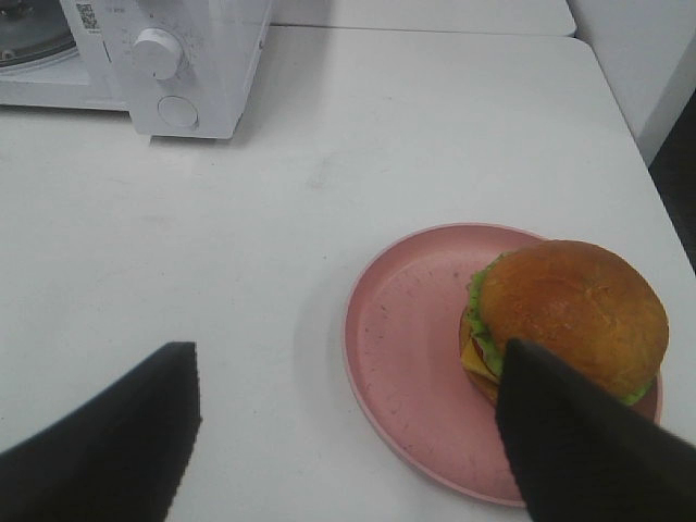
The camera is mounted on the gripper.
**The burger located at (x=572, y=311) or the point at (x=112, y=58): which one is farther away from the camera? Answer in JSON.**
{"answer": "point at (x=112, y=58)"}

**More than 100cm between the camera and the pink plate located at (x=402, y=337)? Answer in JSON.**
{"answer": false}

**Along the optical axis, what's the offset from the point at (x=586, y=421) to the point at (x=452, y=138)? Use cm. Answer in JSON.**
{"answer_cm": 47}

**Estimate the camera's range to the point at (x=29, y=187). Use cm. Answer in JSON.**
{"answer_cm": 50}

